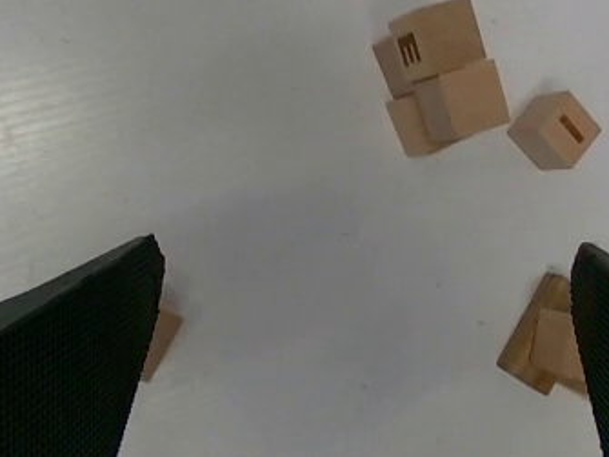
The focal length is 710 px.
compared to the tan wood block near (551, 295), the plain block near (386, 51) is more to the left in this shot.
The direction the cube near (462, 104) must move sideways to be horizontally centred in the image is left.
Toward the cube near (462, 104), the tan wood block near (551, 295) must move in the image in this vertical direction: up.
